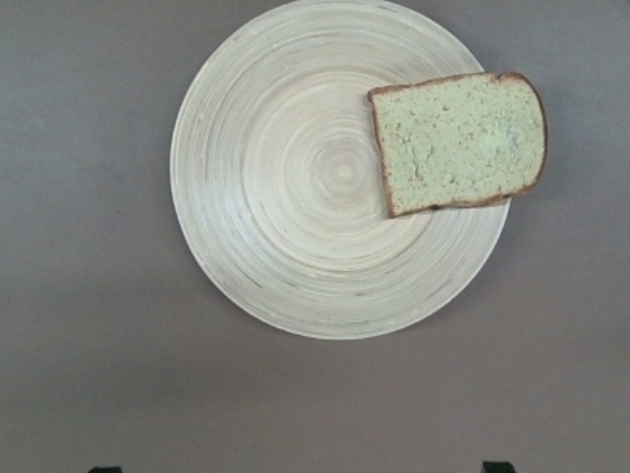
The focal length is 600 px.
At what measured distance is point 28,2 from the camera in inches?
22.53

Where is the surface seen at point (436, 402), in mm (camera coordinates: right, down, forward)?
(119, 162, 582)

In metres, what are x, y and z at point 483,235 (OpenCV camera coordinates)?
(0.150, -0.001, 0.531)

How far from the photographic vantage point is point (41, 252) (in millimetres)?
600

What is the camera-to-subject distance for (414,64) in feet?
1.757

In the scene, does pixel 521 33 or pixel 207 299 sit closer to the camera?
pixel 521 33

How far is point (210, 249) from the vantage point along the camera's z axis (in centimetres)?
56.3

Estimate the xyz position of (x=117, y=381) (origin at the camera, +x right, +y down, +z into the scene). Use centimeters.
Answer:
(-19.7, 14.6, 60.8)

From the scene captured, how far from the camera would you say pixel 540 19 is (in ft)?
1.752

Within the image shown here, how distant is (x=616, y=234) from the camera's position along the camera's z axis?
21.54 inches

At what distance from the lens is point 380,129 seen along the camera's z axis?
1.735ft

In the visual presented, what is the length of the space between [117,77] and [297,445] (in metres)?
0.397

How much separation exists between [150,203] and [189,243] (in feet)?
0.211

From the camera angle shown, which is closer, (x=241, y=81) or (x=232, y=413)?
(x=241, y=81)

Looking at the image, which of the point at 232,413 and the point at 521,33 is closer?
the point at 521,33

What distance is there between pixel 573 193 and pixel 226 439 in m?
0.413

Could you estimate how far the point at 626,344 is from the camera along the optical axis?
0.557 metres

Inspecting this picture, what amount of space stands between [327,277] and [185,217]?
0.464 feet

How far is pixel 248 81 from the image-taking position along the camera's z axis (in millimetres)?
545

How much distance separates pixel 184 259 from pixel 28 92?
0.701 feet

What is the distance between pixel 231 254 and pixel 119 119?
16.8 cm
